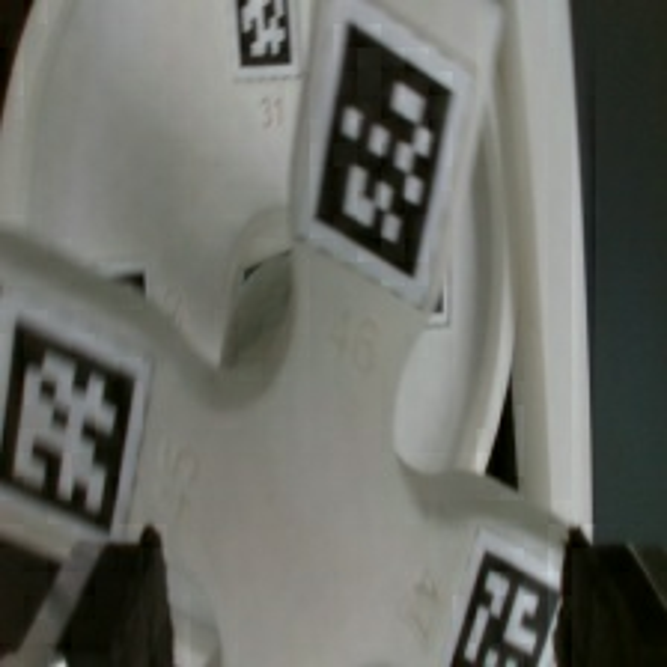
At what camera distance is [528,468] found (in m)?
0.23

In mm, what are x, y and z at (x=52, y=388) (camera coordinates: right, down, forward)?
(-50, 6, 83)

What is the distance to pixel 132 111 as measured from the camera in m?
0.18

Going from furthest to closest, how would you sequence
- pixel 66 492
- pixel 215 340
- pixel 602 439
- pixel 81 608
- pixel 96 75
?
pixel 602 439
pixel 215 340
pixel 96 75
pixel 66 492
pixel 81 608

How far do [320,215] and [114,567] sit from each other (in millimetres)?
45

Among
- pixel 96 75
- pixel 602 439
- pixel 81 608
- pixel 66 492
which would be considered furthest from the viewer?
pixel 602 439

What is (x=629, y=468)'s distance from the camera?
24.7 centimetres

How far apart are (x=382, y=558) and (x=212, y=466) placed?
36mm

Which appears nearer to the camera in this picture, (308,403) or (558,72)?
(308,403)

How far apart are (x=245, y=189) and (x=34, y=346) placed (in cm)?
11.5

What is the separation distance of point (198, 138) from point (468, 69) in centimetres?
13.0

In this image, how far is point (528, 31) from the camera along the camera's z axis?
17.6cm

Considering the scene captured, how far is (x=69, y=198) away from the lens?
179 mm

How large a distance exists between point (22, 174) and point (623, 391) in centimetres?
27.2

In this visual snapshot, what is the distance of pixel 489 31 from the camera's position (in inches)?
3.18

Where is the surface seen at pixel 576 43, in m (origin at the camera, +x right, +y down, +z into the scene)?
(0.104, -0.070, 0.206)

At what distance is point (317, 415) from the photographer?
0.292 feet

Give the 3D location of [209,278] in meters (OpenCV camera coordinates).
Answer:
(-0.053, -0.012, 0.194)

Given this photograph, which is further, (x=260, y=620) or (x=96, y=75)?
(x=96, y=75)

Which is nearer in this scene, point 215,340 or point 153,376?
point 153,376

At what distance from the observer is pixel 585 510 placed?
21.2cm

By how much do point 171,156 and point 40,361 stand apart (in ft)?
0.36

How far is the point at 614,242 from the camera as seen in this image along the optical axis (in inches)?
8.83
